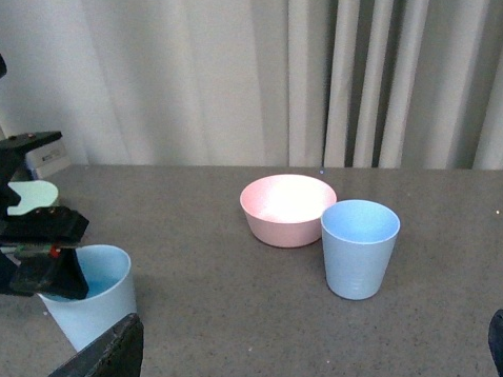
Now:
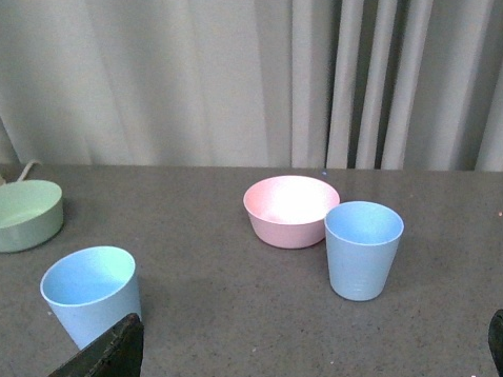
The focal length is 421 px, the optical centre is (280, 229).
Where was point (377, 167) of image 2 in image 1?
[374, 166]
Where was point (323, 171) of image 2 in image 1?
[320, 169]
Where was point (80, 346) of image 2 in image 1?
[77, 346]
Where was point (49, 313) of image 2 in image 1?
[45, 313]
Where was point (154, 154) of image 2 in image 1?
[151, 153]
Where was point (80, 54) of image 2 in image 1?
[76, 53]
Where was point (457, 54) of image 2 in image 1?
[454, 51]
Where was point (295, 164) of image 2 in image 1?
[292, 163]
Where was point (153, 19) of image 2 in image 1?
[149, 17]
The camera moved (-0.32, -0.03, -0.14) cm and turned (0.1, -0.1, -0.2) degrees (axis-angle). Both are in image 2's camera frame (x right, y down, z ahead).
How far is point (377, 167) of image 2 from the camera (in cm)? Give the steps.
Match in image 1: (374, 166)
Lens distortion: small
With the camera's turn undone = (374, 166) rotated by (-0.1, 0.1, 0.2) degrees = (375, 167)
Shift in x = 375 - 377 = -2 px, too small to triangulate
Depth by eye ≈ 70.6 cm
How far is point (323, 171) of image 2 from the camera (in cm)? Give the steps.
Match in image 1: (320, 169)
Lens distortion: small
With the camera's turn undone = (320, 169) rotated by (-0.1, 0.1, 0.2) degrees = (321, 170)
Shift in x = 321 - 323 = -2 px, too small to triangulate
Depth by eye ≈ 68.4 cm
